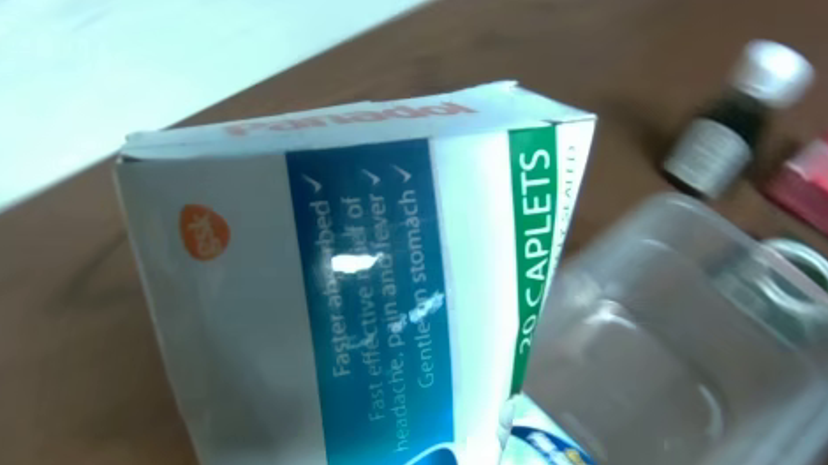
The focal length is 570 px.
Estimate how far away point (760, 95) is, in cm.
35.6
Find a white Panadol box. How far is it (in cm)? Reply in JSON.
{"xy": [347, 229], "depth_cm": 5.6}
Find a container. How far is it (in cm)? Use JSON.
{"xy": [709, 365], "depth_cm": 36.1}
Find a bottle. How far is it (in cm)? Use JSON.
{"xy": [712, 154], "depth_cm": 39.7}
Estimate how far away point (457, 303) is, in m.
0.060
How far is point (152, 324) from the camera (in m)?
0.377
